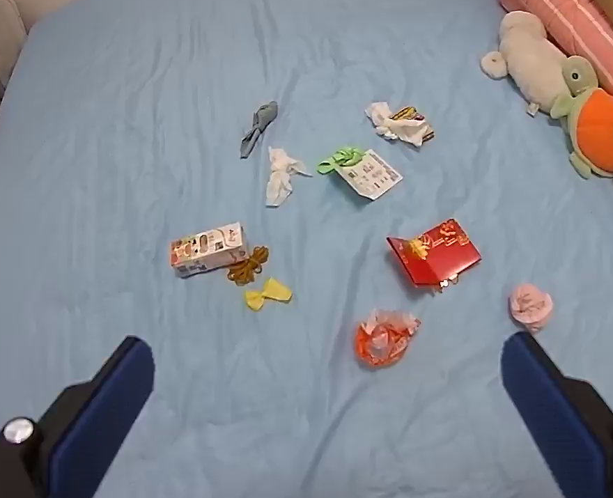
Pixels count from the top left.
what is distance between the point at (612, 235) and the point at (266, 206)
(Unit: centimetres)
63.5

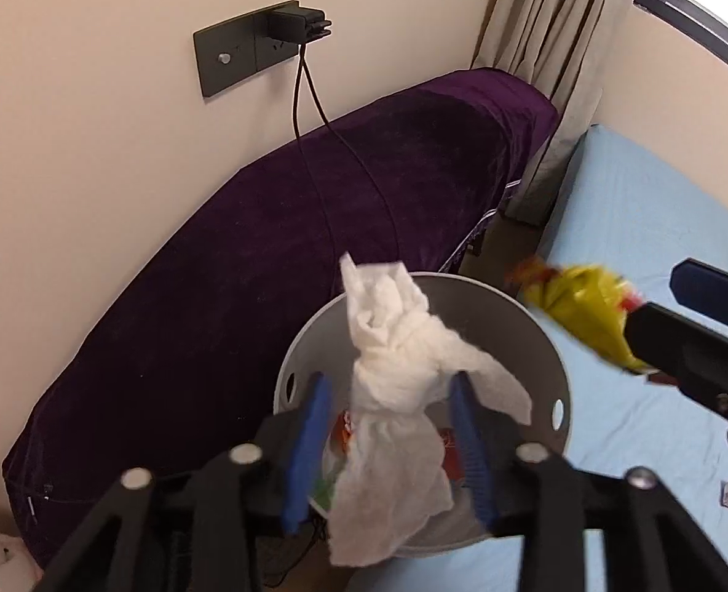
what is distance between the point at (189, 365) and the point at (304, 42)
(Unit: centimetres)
38.6

